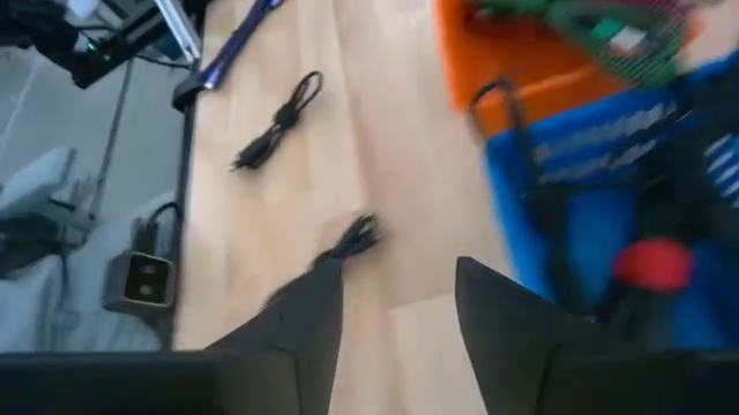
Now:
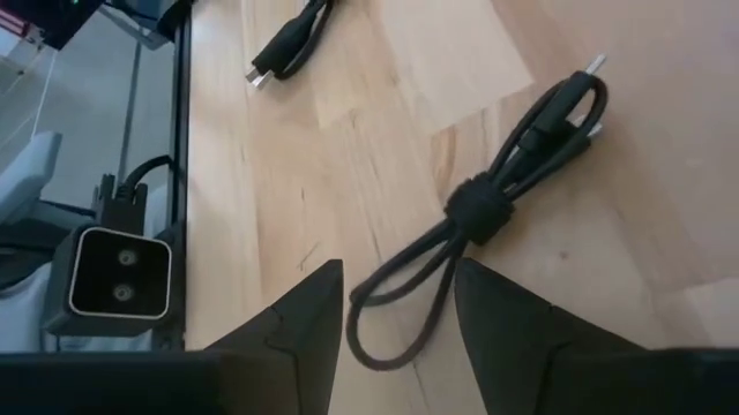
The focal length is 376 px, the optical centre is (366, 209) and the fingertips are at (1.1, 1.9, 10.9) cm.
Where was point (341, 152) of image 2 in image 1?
[276, 224]
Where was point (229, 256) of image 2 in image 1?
[208, 274]
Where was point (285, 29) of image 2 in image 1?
[254, 144]
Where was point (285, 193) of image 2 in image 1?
[244, 241]
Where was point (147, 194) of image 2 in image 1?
[157, 227]
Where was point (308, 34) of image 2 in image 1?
[268, 147]
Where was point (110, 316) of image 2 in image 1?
[140, 303]
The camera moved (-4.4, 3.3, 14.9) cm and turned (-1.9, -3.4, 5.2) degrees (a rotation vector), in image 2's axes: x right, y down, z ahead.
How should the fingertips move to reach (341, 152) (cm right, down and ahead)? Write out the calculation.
Match in image 1: (276, 224)
Lens distortion: small
With the camera's turn undone = (276, 224) rotated by (1.9, 3.4, -5.2) degrees = (300, 218)
Shift in y = 218 − 152 = 66 px
Pixels from centre = 218 − 209 = 9 px
Depth = (focal length × move down − pixels from centre × move ahead) ÷ shift = (376 × 3.3 − 9 × 14.9) ÷ 66 = (1240.8 − 134.1) ÷ 66 = 1106.7 ÷ 66 = 16.8 cm
Right of the camera = (x − centre x) × depth ÷ focal length = (341 − 366) × 16.8 ÷ 376 = -1.1 cm
Down from the camera = (y − centre y) × depth ÷ focal length = (152 − 209) × 16.8 ÷ 376 = -2.5 cm
From the fingertips = (right, down, depth) − fingertips = (-1.1, -2.5, 16.8) − (1.1, 1.9, 10.9) = (-2.2, -4.4, 5.9) cm
If I closed now, would that point be between the fingertips? no
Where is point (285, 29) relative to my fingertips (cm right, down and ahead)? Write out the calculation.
Match in image 1: (254, 144)
Lens distortion: small
With the camera's turn undone = (254, 144) rotated by (1.9, 3.4, -5.2) degrees = (271, 142)
Shift in y = 142 − 29 = 113 px
Pixels from centre = 142 − 209 = -67 px
Depth = (focal length × move down − pixels from centre × move ahead) ÷ shift = (376 × 3.3 − (-67) × 14.9) ÷ 113 = (1240.8 − (-998.3)) ÷ 113 = 2239.1 ÷ 113 = 19.8 cm
Right of the camera = (x − centre x) × depth ÷ focal length = (285 − 366) × 19.8 ÷ 376 = -4.3 cm
Down from the camera = (y − centre y) × depth ÷ focal length = (29 − 209) × 19.8 ÷ 376 = -9.5 cm
From the fingertips = (right, down, depth) − fingertips = (-4.3, -9.5, 19.8) − (1.1, 1.9, 10.9) = (-5.4, -11.4, 8.9) cm
If I closed now, would that point be between the fingertips? no
